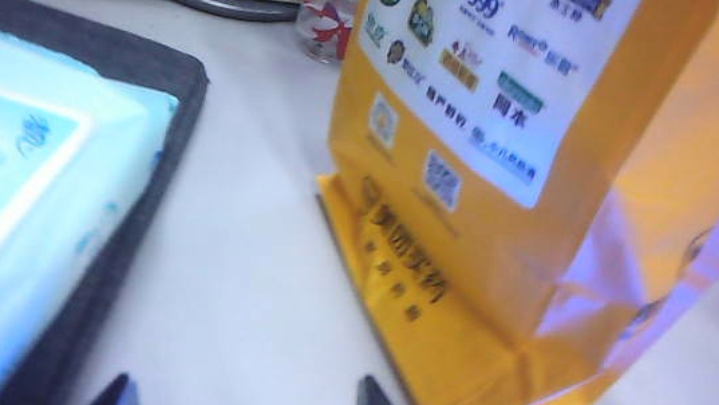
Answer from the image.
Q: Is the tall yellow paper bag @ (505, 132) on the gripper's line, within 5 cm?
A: No.
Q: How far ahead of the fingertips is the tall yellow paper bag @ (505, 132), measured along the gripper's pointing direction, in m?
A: 0.108 m.
